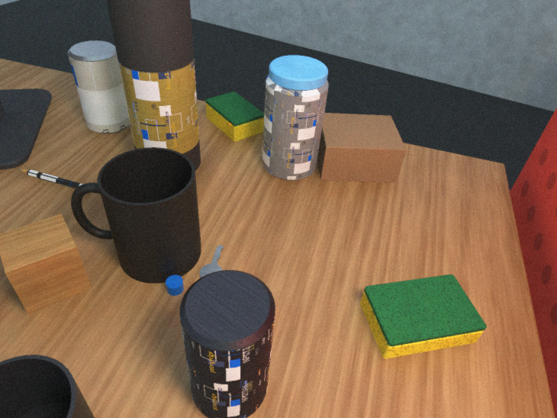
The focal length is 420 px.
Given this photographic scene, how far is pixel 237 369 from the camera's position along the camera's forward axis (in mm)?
290

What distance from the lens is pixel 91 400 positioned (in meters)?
0.358

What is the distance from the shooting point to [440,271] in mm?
488

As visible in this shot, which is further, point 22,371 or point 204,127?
point 204,127

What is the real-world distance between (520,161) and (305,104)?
2.112 meters

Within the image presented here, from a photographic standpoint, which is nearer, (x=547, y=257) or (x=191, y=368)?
(x=191, y=368)

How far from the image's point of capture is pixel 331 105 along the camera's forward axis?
252.6 centimetres

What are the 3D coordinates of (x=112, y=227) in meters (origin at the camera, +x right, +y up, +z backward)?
(-0.161, -0.018, -0.413)

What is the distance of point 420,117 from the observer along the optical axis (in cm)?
248.8

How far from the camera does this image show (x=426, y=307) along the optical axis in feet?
1.363

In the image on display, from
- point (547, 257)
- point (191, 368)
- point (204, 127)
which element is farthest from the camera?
point (204, 127)

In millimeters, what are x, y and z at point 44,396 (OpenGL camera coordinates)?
(-187, -150, -341)

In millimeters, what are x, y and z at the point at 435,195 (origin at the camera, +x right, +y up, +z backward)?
(220, 19, -592)

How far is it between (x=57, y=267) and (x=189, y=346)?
189 millimetres

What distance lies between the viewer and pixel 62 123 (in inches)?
26.17

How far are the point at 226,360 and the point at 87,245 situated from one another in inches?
11.00

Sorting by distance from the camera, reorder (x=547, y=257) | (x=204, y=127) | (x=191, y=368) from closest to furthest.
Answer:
(x=191, y=368) < (x=547, y=257) < (x=204, y=127)

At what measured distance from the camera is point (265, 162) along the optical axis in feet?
1.946

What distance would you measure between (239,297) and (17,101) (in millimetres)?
602

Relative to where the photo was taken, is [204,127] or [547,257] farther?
[204,127]

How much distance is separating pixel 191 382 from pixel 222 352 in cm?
7.9

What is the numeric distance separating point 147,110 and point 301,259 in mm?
255

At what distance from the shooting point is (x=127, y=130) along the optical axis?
66.1cm
